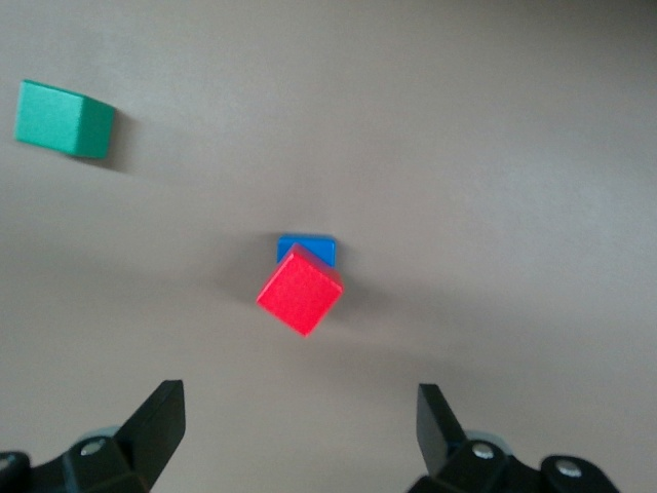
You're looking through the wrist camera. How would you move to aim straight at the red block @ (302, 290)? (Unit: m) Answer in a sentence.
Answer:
Before approaching the red block @ (302, 290), the arm must first move 0.009 meters left and 0.015 meters up.
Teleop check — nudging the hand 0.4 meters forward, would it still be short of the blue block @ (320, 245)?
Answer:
Nope.
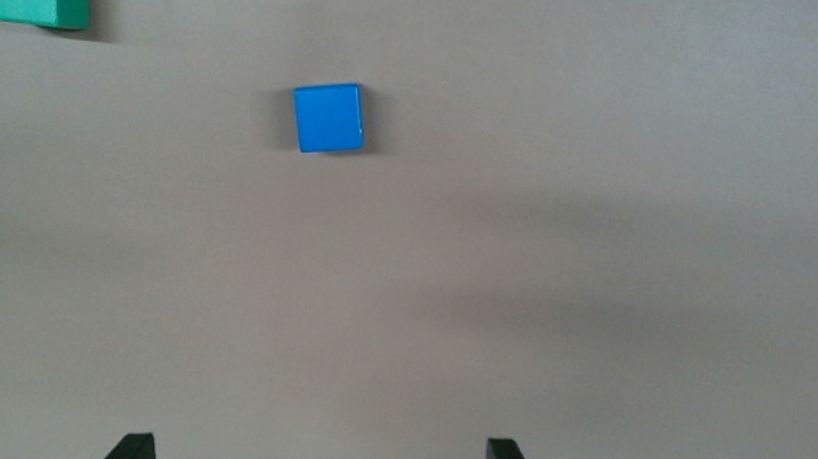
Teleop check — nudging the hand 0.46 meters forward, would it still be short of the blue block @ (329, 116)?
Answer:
Nope.
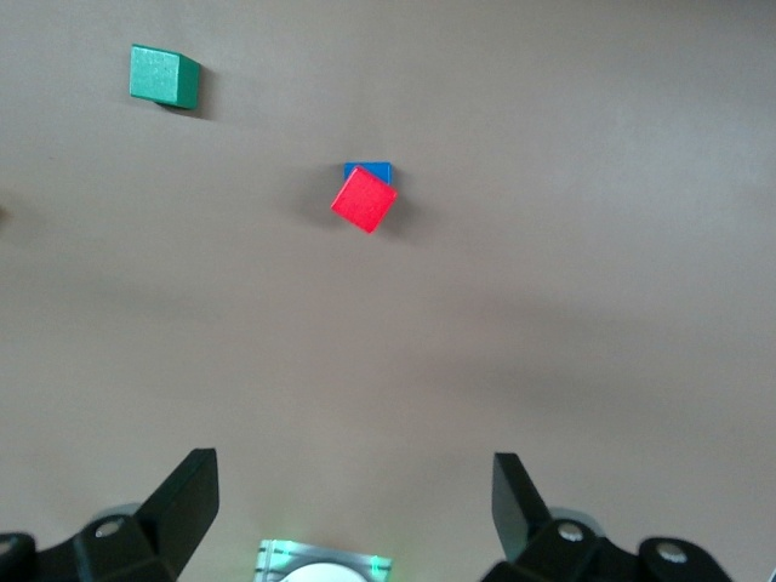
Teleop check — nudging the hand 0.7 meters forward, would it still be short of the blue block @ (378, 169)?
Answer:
Nope.
